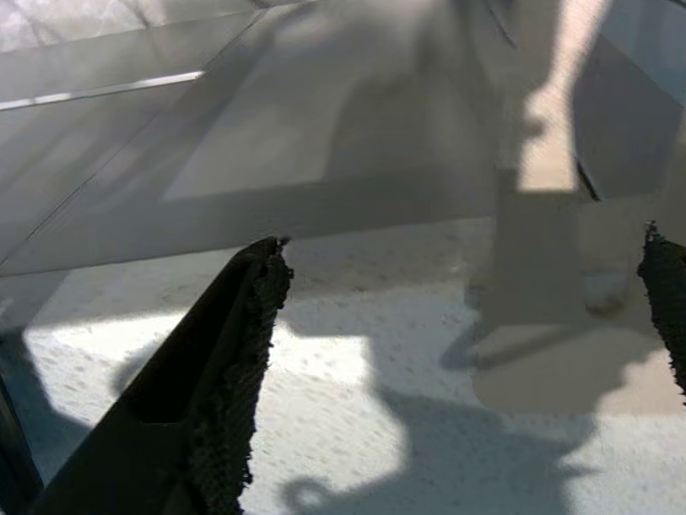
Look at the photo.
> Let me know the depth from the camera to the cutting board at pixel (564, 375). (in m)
0.189 meters.
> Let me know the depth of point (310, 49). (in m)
0.559 meters.
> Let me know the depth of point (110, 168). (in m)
0.387 meters.
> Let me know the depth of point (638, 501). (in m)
0.240 meters.
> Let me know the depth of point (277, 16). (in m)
0.742 meters.
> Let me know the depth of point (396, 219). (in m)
0.259 meters.
